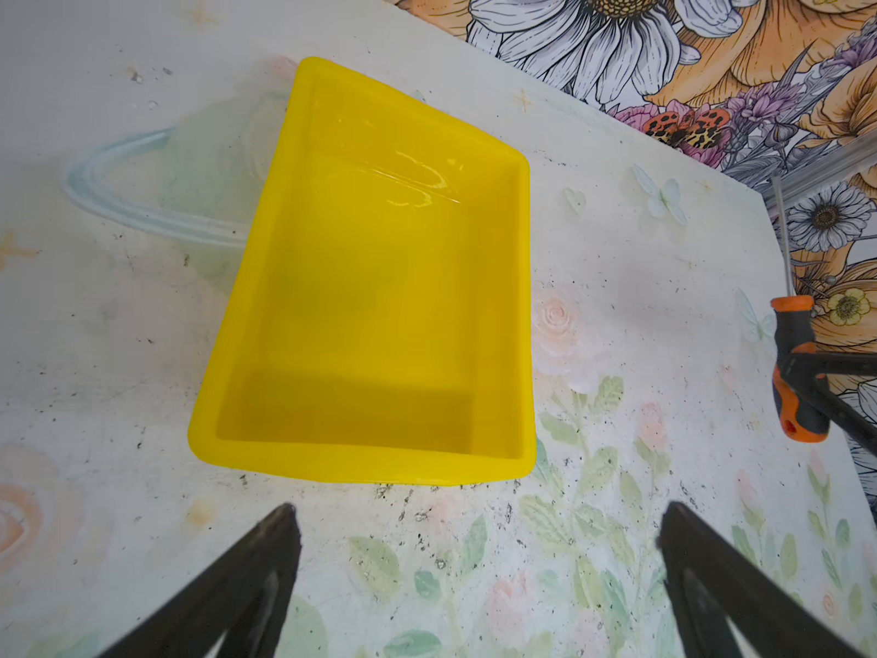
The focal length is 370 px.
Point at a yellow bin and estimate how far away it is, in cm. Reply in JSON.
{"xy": [369, 378], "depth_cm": 26.8}
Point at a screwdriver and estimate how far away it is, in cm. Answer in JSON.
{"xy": [804, 423], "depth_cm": 21.1}
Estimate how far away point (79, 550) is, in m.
0.18
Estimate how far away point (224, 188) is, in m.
0.27
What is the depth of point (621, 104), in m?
0.57
